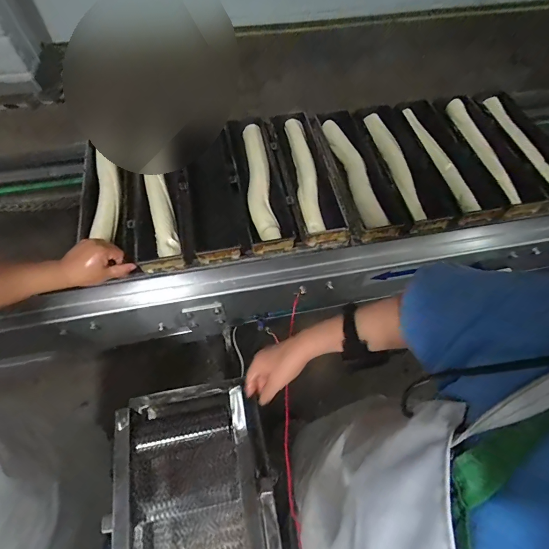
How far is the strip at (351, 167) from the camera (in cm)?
82.8
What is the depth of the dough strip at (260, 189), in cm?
79.9
